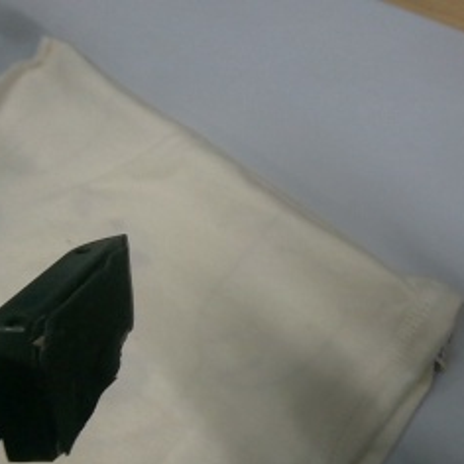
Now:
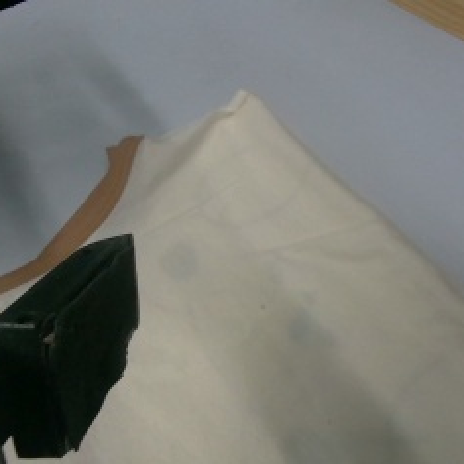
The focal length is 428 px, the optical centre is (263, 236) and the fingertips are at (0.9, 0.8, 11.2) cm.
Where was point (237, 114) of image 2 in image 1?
[45, 63]
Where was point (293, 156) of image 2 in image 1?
[102, 92]
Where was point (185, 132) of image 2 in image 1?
out of view
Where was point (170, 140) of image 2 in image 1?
out of view
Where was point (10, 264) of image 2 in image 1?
out of view
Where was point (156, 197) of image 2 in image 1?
out of view
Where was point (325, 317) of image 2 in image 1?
[133, 239]
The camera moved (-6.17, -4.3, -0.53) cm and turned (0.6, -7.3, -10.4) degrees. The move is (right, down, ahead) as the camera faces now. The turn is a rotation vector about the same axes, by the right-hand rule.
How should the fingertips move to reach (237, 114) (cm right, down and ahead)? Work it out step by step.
Match in image 1: (45, 63)
Lens distortion: small
With the camera's turn undone = (45, 63) rotated by (-0.6, 7.3, 10.4) degrees = (142, 47)
Parallax in x = 142 − 237 = -95 px
Pixels from centre = 142 − 263 = -121 px
Depth = (focal length × move right − pixels from centre × move ahead) ÷ parallax = (428 × (-6.17) − (-121) × (-0.53)) ÷ (-95) = (-2640.76 − 64.13) ÷ (-95) = -2704.89 ÷ (-95) = 28.5 cm
Right of the camera = (x − centre x) × depth ÷ focal length = (237 − 263) × 28.5 ÷ 428 = -1.7 cm
Down from the camera = (y − centre y) × depth ÷ focal length = (114 − 236) × 28.5 ÷ 428 = -8.1 cm
From the fingertips = (right, down, depth) − fingertips = (-1.7, -8.1, 28.5) − (0.9, 0.8, 11.2) = (-2.6, -8.9, 17.3) cm
Would the fingertips close on that exact spot? no
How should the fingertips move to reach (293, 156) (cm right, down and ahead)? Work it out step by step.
Match in image 1: (102, 92)
Lens distortion: small
With the camera's turn undone = (102, 92) rotated by (-0.6, 7.3, 10.4) degrees = (189, 81)
Parallax in x = 189 − 293 = -104 px
Pixels from centre = 189 − 263 = -74 px
Depth = (focal length × move right − pixels from centre × move ahead) ÷ parallax = (428 × (-6.17) − (-74) × (-0.53)) ÷ (-104) = (-2640.76 − 39.22) ÷ (-104) = -2679.98 ÷ (-104) = 25.8 cm
Right of the camera = (x − centre x) × depth ÷ focal length = (293 − 263) × 25.8 ÷ 428 = 1.8 cm
Down from the camera = (y − centre y) × depth ÷ focal length = (156 − 236) × 25.8 ÷ 428 = -4.8 cm
From the fingertips = (right, down, depth) − fingertips = (1.8, -4.8, 25.8) − (0.9, 0.8, 11.2) = (0.9, -5.6, 14.6) cm
Would the fingertips close on that exact spot? no
